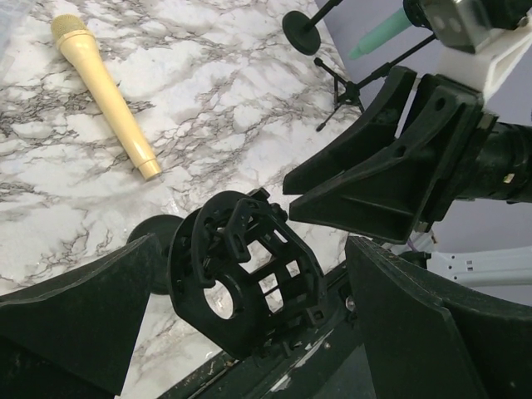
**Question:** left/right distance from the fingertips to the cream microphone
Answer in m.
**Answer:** 0.239 m left

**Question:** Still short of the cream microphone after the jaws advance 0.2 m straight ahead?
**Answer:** yep

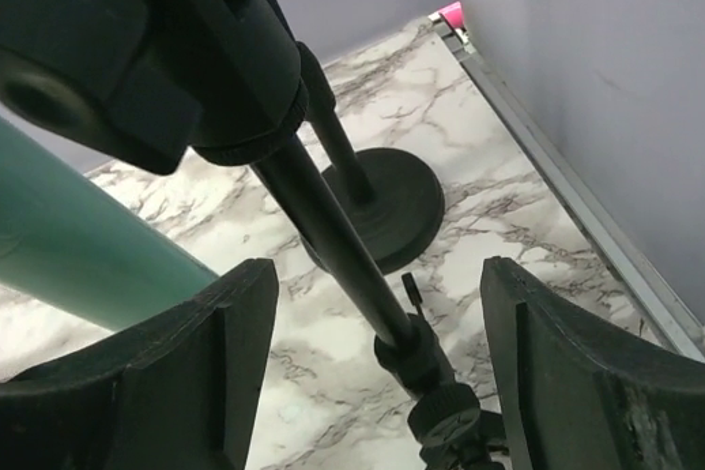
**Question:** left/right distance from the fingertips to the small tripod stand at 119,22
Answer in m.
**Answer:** 0.023 m left

